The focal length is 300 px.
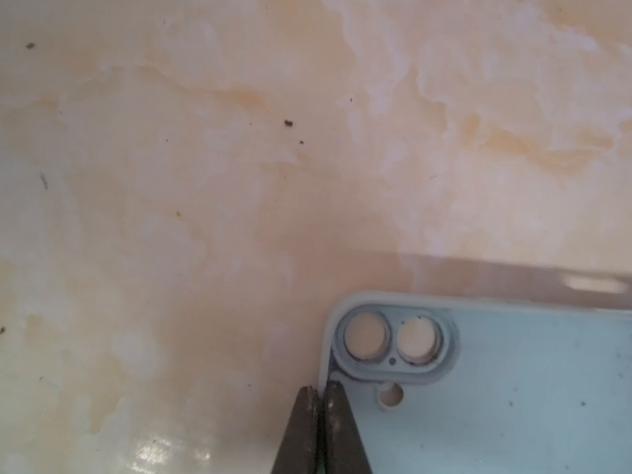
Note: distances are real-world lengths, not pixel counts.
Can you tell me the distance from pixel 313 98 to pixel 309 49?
0.053 feet

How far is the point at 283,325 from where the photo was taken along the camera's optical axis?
10.2 centimetres

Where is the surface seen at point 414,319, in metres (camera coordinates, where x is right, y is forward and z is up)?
(0.034, 0.103, -0.026)

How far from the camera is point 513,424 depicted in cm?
10.3

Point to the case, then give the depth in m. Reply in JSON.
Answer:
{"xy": [559, 421], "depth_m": 0.104}

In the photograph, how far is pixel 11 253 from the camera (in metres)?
0.098

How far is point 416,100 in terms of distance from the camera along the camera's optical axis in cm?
10.6

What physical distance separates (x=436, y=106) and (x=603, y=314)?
9.1 cm

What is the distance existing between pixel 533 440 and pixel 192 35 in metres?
0.174

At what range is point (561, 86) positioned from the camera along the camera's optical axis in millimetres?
109

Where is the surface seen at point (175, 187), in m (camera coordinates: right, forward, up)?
(-0.047, 0.101, 0.015)

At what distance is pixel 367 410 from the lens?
0.329 ft

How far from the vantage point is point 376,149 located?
0.345 feet

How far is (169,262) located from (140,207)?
0.019 meters

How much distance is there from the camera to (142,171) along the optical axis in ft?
0.331
